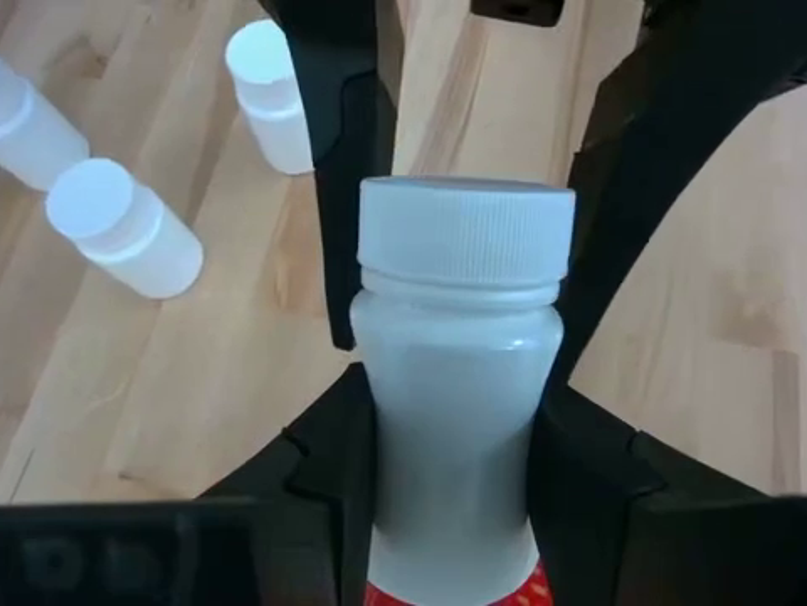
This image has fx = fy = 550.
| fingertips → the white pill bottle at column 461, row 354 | 3.3 cm |
